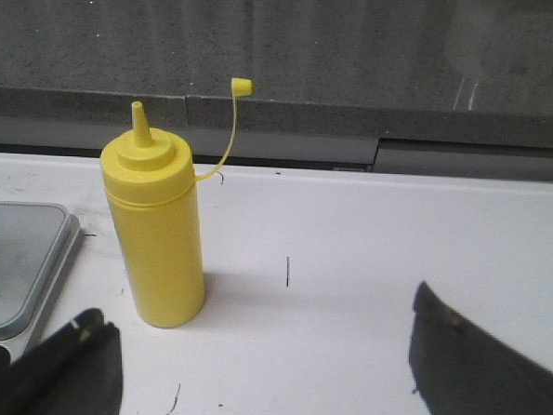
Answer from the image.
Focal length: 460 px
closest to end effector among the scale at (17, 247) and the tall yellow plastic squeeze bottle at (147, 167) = The tall yellow plastic squeeze bottle
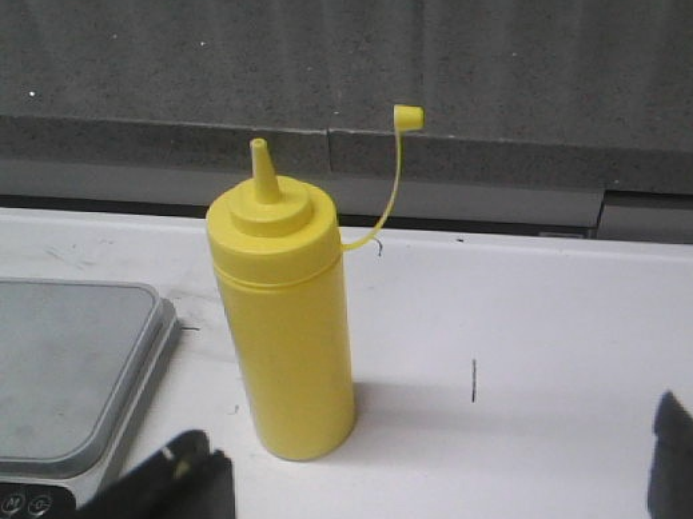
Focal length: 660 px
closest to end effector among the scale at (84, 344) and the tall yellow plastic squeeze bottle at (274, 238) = The tall yellow plastic squeeze bottle
